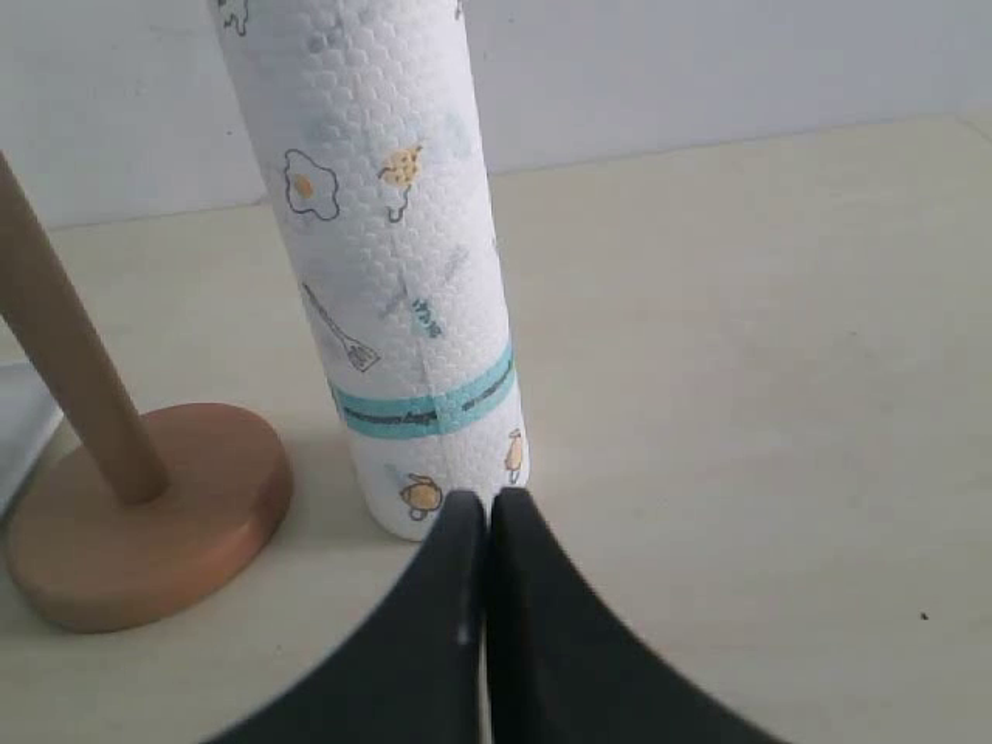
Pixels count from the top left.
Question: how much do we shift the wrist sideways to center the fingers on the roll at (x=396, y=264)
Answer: 3.2 centimetres left

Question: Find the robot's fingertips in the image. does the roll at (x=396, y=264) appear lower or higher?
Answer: higher

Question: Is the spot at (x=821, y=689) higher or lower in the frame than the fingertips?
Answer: lower

